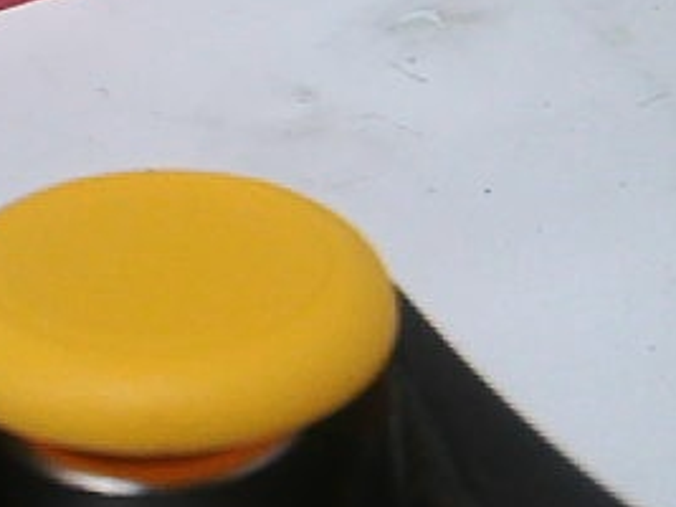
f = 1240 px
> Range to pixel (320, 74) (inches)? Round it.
The distance from the camera to pixel (320, 74) is 13 in.
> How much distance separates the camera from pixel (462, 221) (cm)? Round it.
Pixel (462, 221) appears at a camera distance of 32 cm.
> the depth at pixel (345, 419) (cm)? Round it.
Pixel (345, 419) appears at a camera distance of 10 cm.
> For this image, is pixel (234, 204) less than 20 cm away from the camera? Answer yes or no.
Yes.
